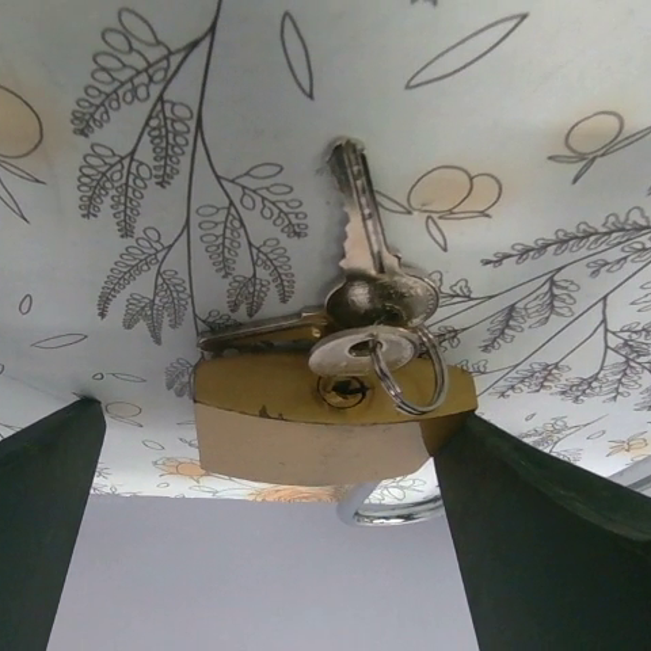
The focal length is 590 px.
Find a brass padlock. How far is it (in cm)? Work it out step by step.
Position in the image: (299, 427)
Edges: (195, 418), (463, 418)
Apparent size = 463 - 195 = 268 px
Actual size ≈ 5.6 cm
Distance = focal length × actual size / apparent size = 590 × 5.6 / 268 = 12.3 cm
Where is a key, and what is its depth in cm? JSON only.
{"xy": [381, 297], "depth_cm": 10.2}
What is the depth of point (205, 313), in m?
0.112
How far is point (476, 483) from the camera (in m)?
0.115
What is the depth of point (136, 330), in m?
0.117
